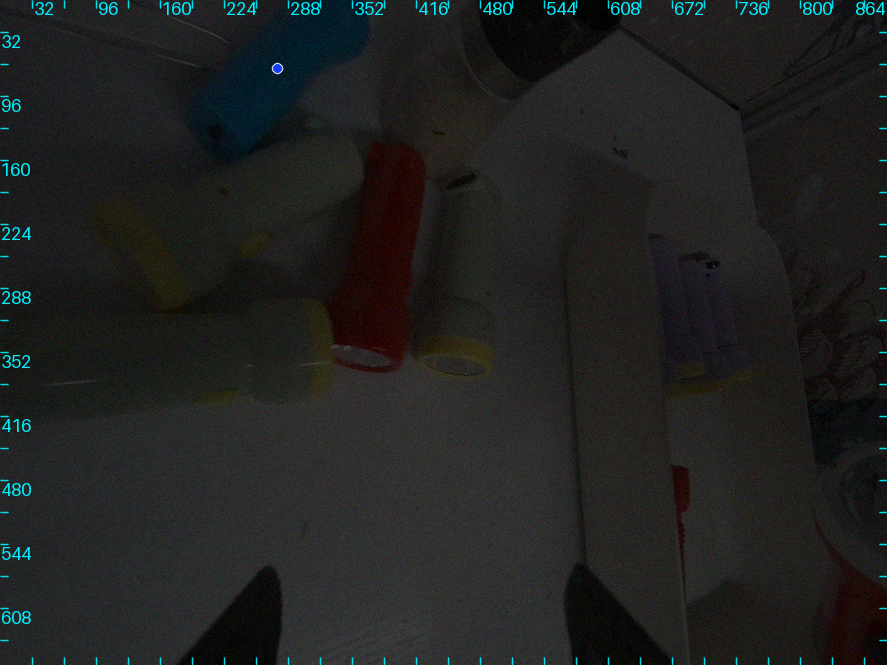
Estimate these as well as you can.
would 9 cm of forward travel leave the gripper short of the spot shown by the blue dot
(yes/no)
Yes.
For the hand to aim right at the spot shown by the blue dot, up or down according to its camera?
Up.
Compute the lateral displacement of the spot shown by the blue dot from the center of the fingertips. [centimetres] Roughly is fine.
Left 7 cm.
